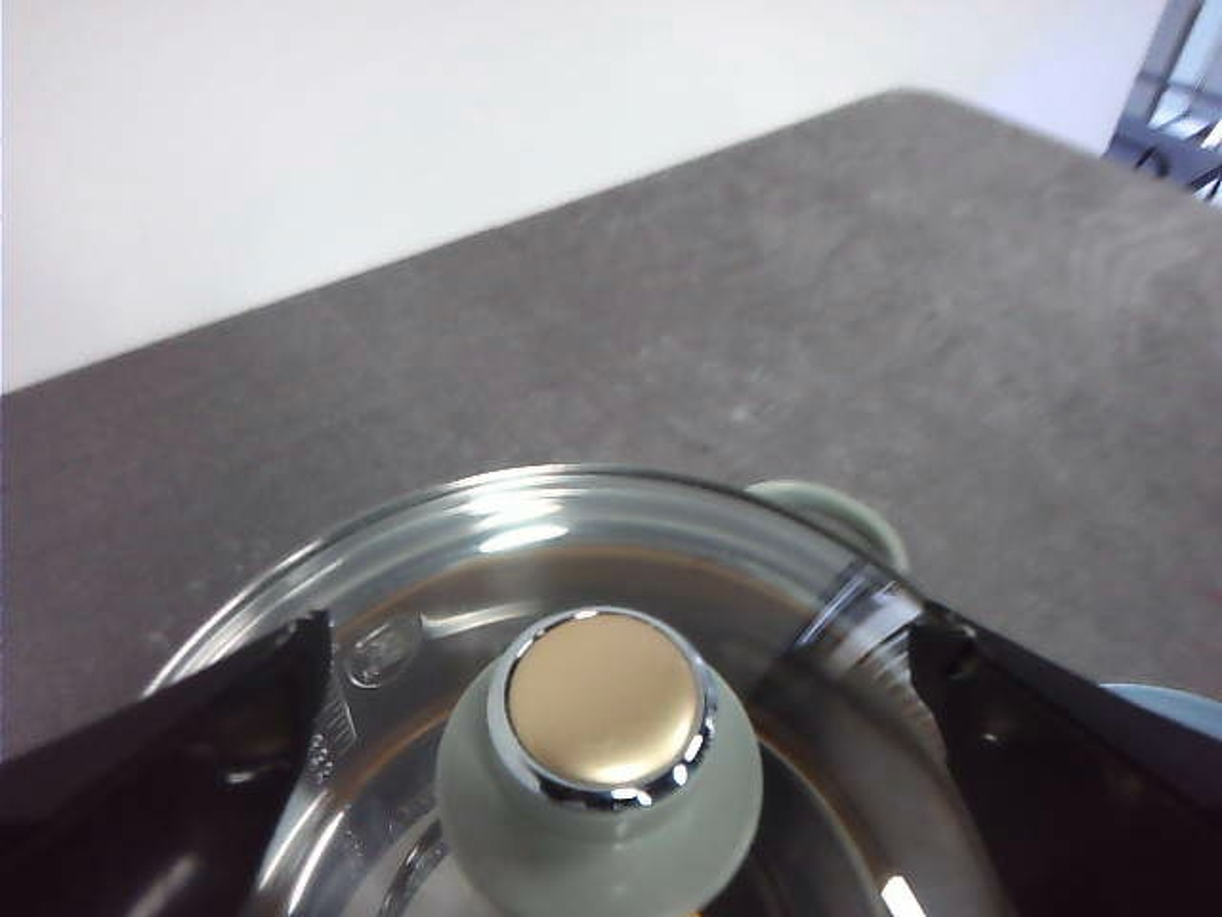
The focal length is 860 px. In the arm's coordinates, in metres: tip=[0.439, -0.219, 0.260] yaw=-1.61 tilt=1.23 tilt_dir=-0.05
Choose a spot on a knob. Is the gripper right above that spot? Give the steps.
Knob: at (600, 755)
Going straight down, the gripper lands at: (620, 814)
Offset right in the image ≈ -0.004 m
Offset up in the image ≈ 0.011 m
Image right, in the arm's axes = (cos(yaw), sin(yaw)) = (cos(-1.61), sin(-1.61)) = (-0.039, -0.999)
Image up, in the arm's axes = (-sin(yaw), cos(yaw)) = (0.999, -0.039)
Move = offset right × image right + offset up × image up = -0.004 × (-0.039, -0.999) + 0.011 × (0.999, -0.039) = (0.011, 0.004) m
New position = tip + move = (0.439, -0.219) + (0.011, 0.004) = (0.450, -0.215) m
Length of the move = √(0.011² + 0.004²) = 0.012 m
Lined up (within 0.02 m)? 0.012 < 0.02, so yes
